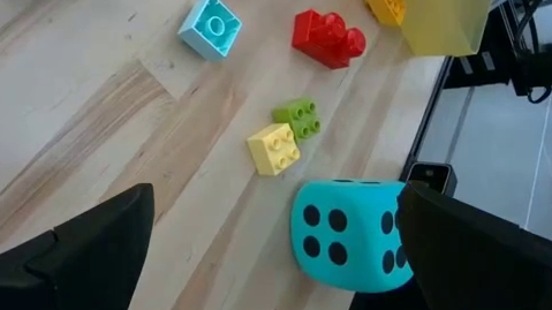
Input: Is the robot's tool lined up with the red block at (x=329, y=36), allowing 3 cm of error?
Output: No.
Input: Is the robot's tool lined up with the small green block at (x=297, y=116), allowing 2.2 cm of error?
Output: No.
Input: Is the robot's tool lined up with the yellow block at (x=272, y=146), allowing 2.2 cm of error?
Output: No.
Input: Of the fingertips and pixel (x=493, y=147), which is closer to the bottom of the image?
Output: The fingertips are closer to the bottom edge than pixel (x=493, y=147).
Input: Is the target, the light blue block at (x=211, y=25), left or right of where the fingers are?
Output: From what I can see, left.
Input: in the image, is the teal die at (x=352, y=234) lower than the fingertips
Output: Yes.
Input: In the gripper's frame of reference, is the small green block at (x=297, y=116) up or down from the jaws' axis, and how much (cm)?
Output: Shift 3.7 cm down.
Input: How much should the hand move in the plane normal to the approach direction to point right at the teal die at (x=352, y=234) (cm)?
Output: The sideways and vertical offset from the gripper's axis to the teal die at (x=352, y=234) is 7.1 cm right and 10.9 cm down.
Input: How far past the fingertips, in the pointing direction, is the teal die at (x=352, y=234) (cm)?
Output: Still 13.5 cm.
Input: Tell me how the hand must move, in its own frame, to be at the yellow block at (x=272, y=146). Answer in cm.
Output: Go 1.3 cm right, 5.3 cm down and 16.7 cm forward.
